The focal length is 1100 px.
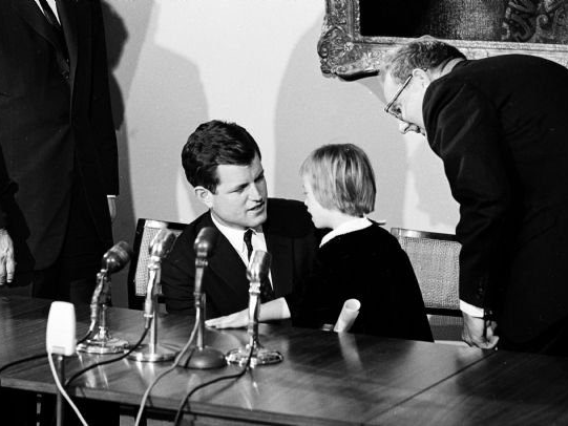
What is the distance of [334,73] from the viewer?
181 inches

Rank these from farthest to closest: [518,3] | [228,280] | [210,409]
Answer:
1. [518,3]
2. [228,280]
3. [210,409]

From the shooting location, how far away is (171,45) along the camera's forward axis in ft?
16.3

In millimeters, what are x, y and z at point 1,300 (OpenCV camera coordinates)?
(-886, 275, 3471)

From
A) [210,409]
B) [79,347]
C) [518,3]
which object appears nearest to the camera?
[210,409]

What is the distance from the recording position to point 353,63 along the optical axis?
454 cm

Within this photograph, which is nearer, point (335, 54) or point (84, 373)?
point (84, 373)

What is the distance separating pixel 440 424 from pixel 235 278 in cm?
147

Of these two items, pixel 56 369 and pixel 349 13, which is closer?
pixel 56 369

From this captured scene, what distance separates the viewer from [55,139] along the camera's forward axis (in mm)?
4002

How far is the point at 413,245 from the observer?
13.3 ft

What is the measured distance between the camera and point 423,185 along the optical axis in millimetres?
4574

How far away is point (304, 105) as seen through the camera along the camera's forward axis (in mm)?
4722

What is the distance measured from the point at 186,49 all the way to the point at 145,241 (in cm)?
109

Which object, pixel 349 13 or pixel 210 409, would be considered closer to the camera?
pixel 210 409

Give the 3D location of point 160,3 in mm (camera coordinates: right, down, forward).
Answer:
(-555, -939, 4953)

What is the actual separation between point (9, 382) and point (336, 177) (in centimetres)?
124

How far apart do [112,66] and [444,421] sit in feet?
10.8

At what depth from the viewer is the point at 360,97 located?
4.61m

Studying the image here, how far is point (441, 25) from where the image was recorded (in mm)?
4464

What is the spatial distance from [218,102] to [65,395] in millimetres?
2676

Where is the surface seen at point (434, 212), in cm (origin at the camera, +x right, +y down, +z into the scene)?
(62, 0, 456)

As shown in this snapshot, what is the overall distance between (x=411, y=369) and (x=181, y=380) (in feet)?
1.80
